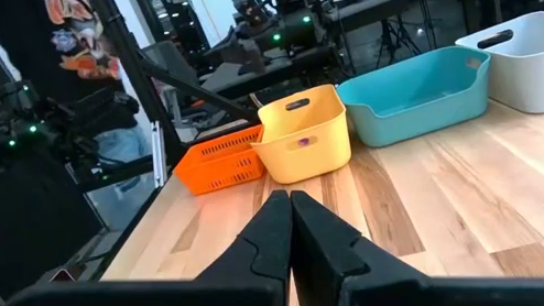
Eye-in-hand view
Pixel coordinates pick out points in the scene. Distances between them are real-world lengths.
How much distance lies between pixel [10, 252] and pixel [513, 65], point to point? Tell me briefly.
That's roughly 250.9 centimeters.
How much distance lies between pixel [472, 248] and pixel [11, 283], point to point? Tell me briefly.
That's roughly 245.3 centimeters.
How much distance lies between pixel [163, 57] and pixel [305, 45], point to point? Tell me briefly.
That's roughly 248.7 centimeters.
What's the camera depth reading for pixel [11, 283]? Tell me briefly.
About 198.9 centimeters from the camera.
What's the depth to pixel [10, 252]? Tell me briefly.
I'd say 202.5 centimeters.
checking depth order, pixel [513, 65] or pixel [472, 248] nearer the camera? Tell me briefly.
Looks like pixel [472, 248].
